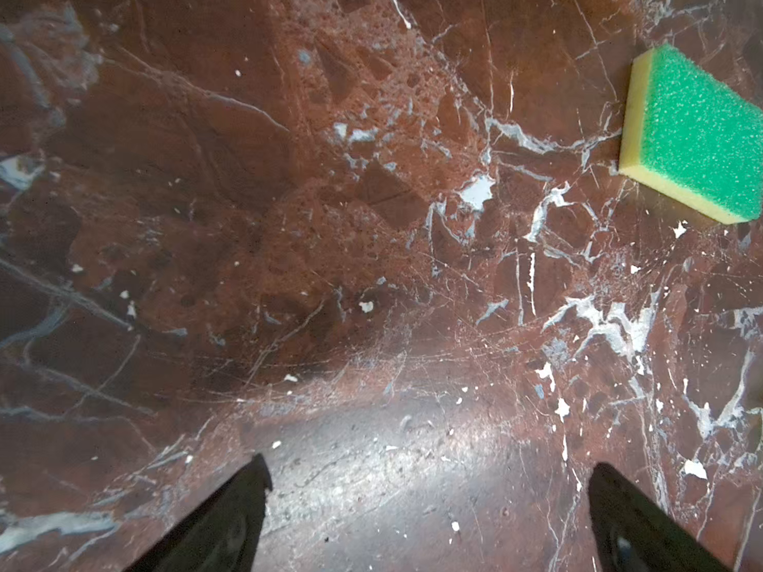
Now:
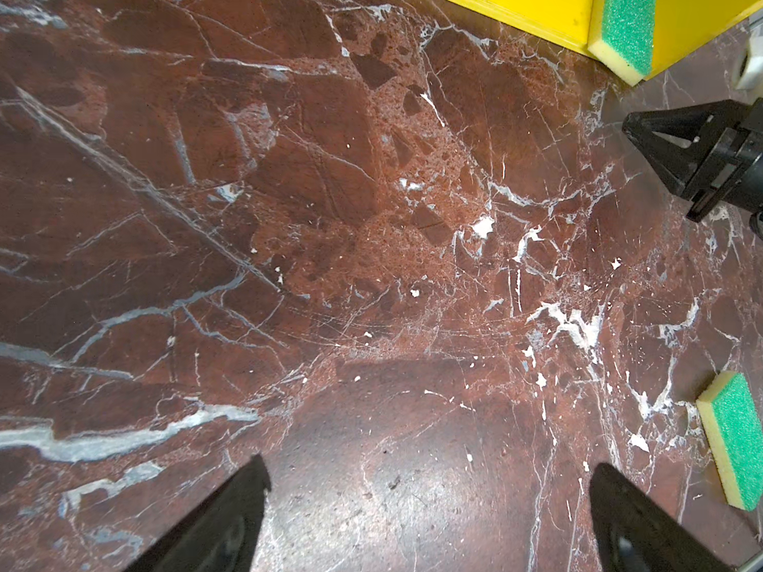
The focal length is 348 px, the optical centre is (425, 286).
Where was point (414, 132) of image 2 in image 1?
[357, 41]
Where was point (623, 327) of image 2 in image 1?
[684, 319]
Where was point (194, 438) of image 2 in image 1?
[5, 569]
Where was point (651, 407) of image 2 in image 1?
[715, 422]
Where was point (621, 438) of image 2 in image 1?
[671, 467]
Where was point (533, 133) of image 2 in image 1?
[561, 32]
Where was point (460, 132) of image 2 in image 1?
[439, 37]
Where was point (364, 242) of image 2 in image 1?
[276, 234]
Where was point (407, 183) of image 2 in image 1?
[347, 131]
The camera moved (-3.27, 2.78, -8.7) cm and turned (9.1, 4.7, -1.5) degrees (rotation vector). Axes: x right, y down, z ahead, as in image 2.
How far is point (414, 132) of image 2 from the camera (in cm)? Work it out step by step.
Match in image 1: (357, 41)
Lens distortion: small, but non-square pixels can throw off triangulation
Estimated depth ≈ 25.2 cm
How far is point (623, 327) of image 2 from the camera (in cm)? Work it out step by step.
Match in image 1: (684, 319)
Lens distortion: small
Without the rotation = (684, 319) rotated by (-9.1, -4.7, 1.5) degrees = (647, 379)
Parallax in y = 379 - 327 = 52 px
Pixels from centre = 379 - 286 = 93 px
Depth = (focal length * move down - pixels from centre * move ahead) / parallax = (348 * 2.78 - 93 * (-8.7)) / 52 = (967.44 - (-809.1)) / 52 = 1776.54 / 52 = 34.2 cm
